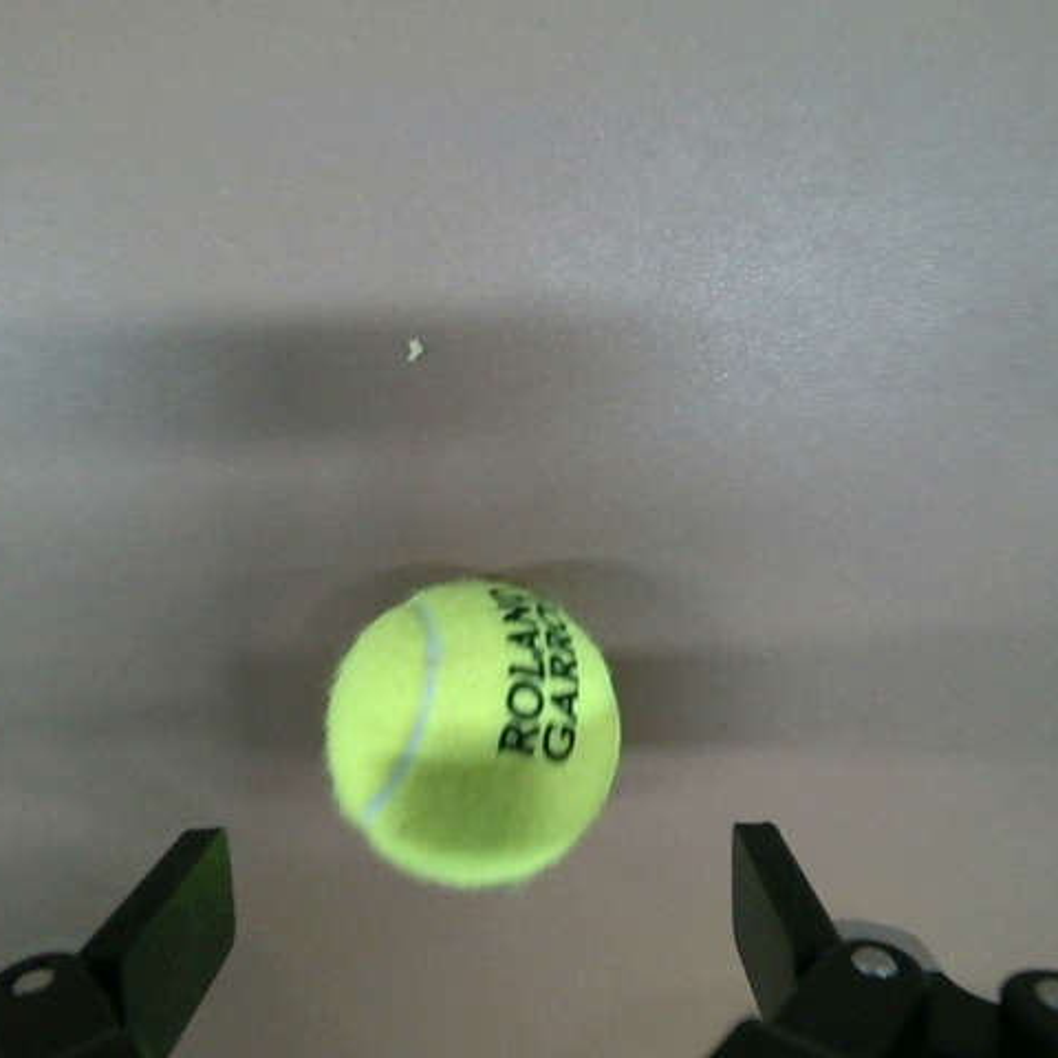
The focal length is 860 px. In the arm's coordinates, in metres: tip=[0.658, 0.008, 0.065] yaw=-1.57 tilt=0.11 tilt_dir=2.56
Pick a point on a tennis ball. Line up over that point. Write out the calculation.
Tennis ball: at (474, 730)
Spot straight below the gripper: (485, 829)
Gap right in the image ~ -0.002 m
Gap up in the image ~ 0.019 m
Image right, in the arm's axes = (cos(yaw), sin(yaw)) = (cos(-1.57), sin(-1.57)) = (0.001, -1.000)
Image up, in the arm's axes = (-sin(yaw), cos(yaw)) = (1.000, 0.001)
Move = gap right * image right + gap up * image up = -0.002 * (0.001, -1.000) + 0.019 * (1.000, 0.001) = (0.019, 0.002) m
Target = tip + move = (0.658, 0.008) + (0.019, 0.002) = (0.677, 0.010) m
Distance to move = sqrt(0.019**2 + 0.002**2) = 0.019 m
Already lined up (within 0.02 m)? 0.019 < 0.02, so yes
